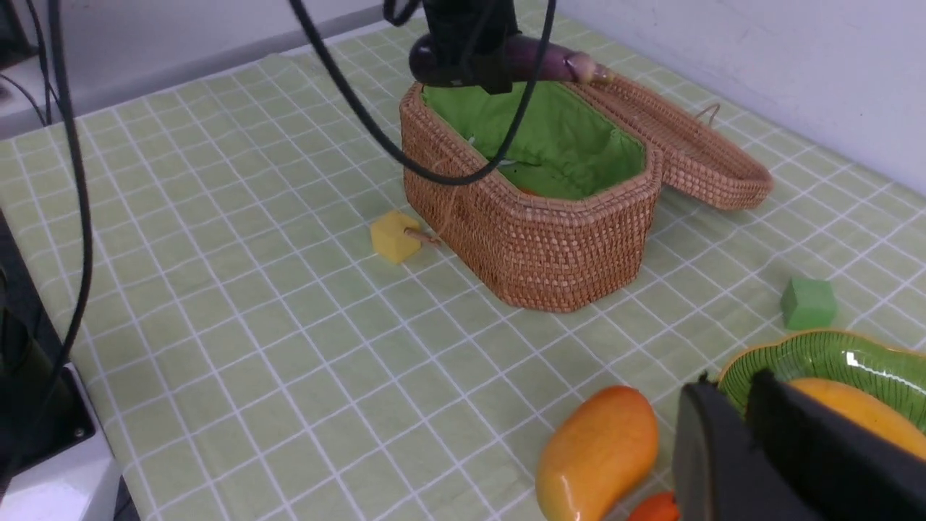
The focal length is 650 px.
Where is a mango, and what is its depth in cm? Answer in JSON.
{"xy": [602, 447], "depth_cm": 45.7}
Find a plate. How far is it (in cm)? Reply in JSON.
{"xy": [825, 353], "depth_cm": 54.5}
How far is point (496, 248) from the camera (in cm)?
57.8
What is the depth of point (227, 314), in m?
0.61
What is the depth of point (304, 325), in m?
0.60
